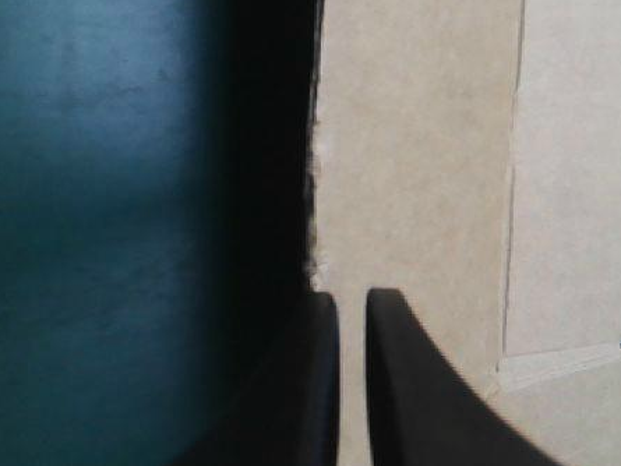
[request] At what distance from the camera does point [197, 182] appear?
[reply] 0.179 m
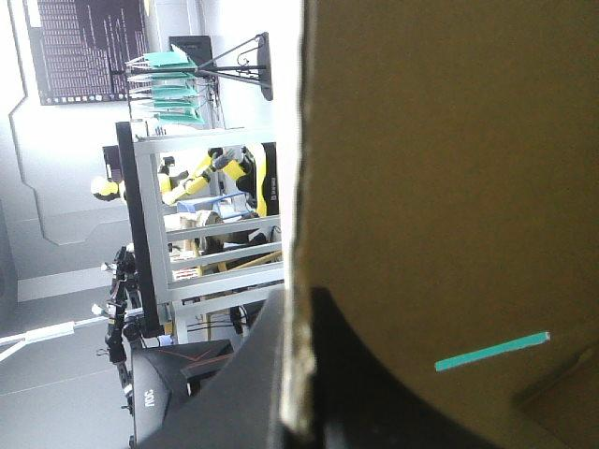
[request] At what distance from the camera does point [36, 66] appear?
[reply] 3.919 m
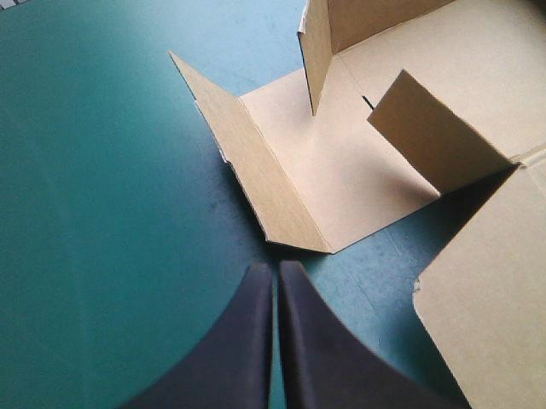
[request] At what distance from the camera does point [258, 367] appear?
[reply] 0.070 m
